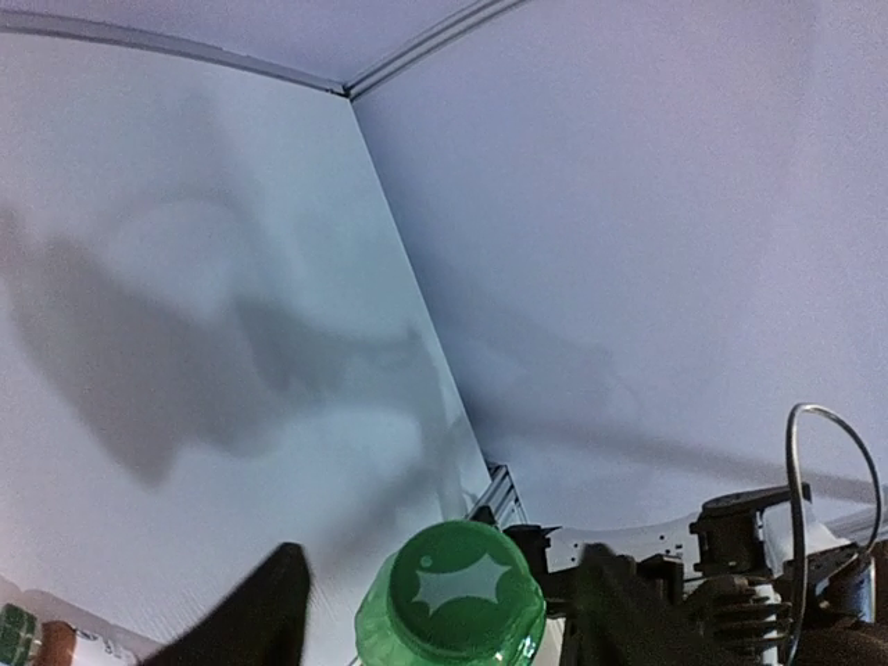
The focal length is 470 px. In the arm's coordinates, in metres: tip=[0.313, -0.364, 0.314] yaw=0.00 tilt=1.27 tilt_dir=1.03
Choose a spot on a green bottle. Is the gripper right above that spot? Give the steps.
Green bottle: at (454, 600)
Going straight down, the gripper lands at: (442, 571)
Error right in the image ≈ -0.007 m (measured parallel to the ground, though from here the point appears right of the landing spot)
Error up in the image ≈ -0.006 m
Image right, in the arm's axes = (cos(yaw), sin(yaw)) = (cos(0.00), sin(0.00)) = (1.000, 0.000)
Image up, in the arm's axes = (-sin(yaw), cos(yaw)) = (0.000, 1.000)
Move = error right × image right + error up × image up = -0.007 × (1.000, 0.000) + (-0.006) × (0.000, 1.000) = (-0.007, -0.006) m
Goal = tip + move = (0.313, -0.364) + (-0.007, -0.006) = (0.306, -0.370) m
Distance to move = √((-0.007)² + (-0.006)²) = 0.009 m
Lined up (within 0.02 m)? 0.009 < 0.02, so yes
